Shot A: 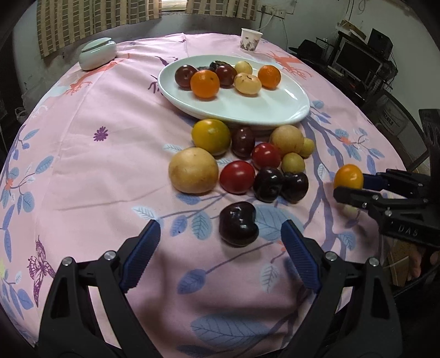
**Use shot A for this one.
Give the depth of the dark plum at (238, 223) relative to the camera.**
12.2cm

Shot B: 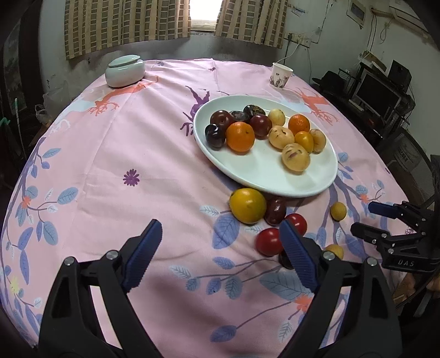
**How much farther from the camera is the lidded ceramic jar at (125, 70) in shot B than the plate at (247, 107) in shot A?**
13.2cm

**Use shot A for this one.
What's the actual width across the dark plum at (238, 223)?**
2.8cm

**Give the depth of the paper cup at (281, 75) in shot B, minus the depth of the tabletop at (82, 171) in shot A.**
29.5cm

